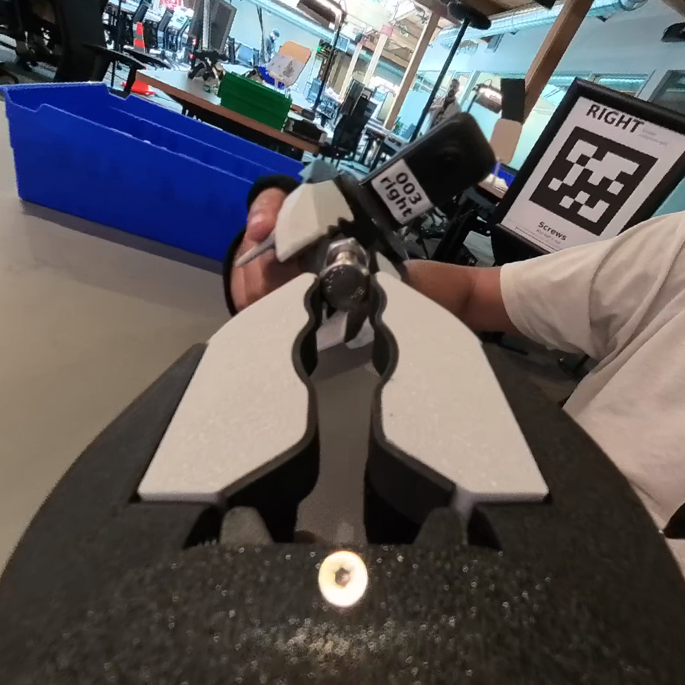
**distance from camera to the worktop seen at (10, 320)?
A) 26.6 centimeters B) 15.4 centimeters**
A)

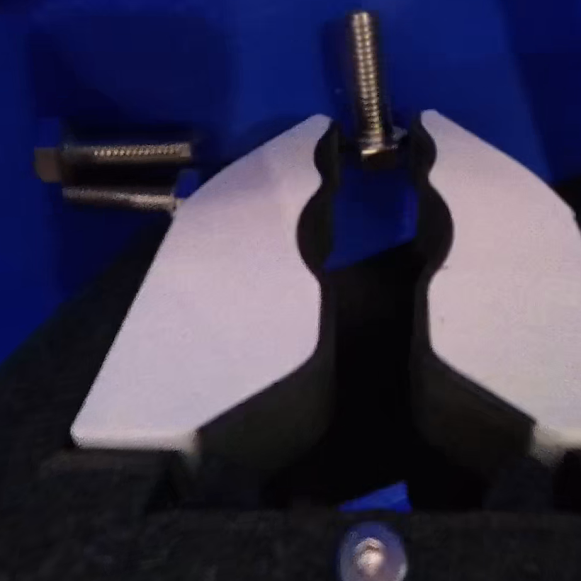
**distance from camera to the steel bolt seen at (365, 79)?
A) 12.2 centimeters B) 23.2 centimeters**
A)

